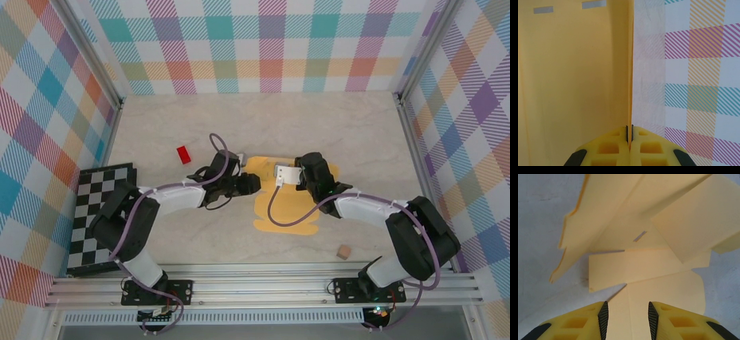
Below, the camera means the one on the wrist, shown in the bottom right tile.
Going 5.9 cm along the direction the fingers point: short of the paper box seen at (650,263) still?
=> Yes
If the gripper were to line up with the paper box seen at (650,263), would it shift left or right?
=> The paper box seen at (650,263)? right.
